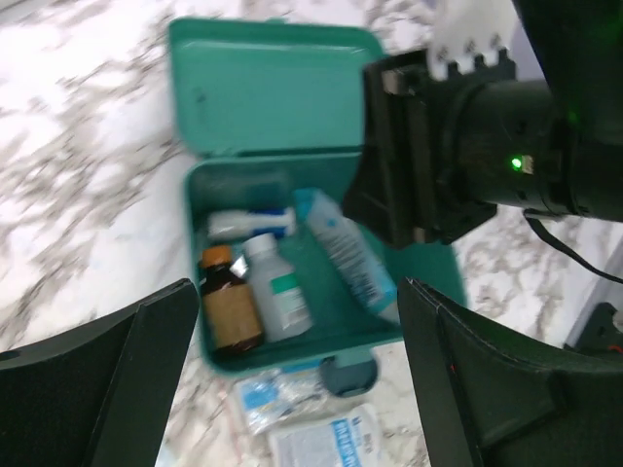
Identify the direction, left or right, in which the orange cap @ (217, 255) must move to be horizontally centred in the picture. Answer in JSON.
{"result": "right"}

Picture the gripper moving 60 mm forward the way it points: would its fingertips end up past the white bottle @ (277, 292)? Answer in JSON.
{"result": false}

Is the brown bottle @ (226, 292) currently positioned right of the claw? Answer in JSON.
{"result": false}

Suppose the gripper doesn't move. Would the white bottle @ (277, 292) need to move left to come in line with it? Answer in JSON.
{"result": false}

Does pushing the gripper 50 mm ahead make its fingertips overshoot the brown bottle @ (226, 292)? Answer in JSON.
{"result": false}

